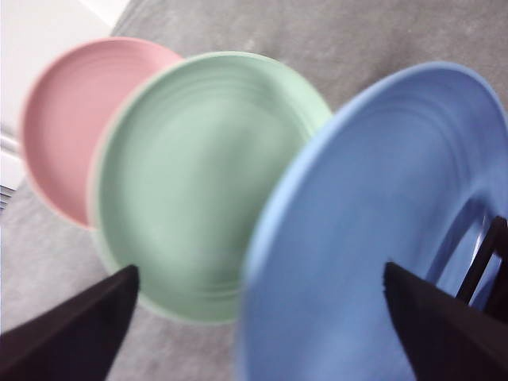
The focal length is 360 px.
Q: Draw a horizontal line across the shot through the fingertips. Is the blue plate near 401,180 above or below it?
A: Above
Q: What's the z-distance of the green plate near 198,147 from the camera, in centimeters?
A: Approx. 26.1 centimetres
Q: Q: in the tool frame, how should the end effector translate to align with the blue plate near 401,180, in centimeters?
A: Right: 7.0 centimetres, then up: 1.1 centimetres
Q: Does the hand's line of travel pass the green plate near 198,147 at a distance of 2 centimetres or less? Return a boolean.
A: False
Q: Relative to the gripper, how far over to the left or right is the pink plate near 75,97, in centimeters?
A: Left: 18.4 centimetres
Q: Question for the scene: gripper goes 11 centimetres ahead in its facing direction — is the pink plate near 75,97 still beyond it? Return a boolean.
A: True
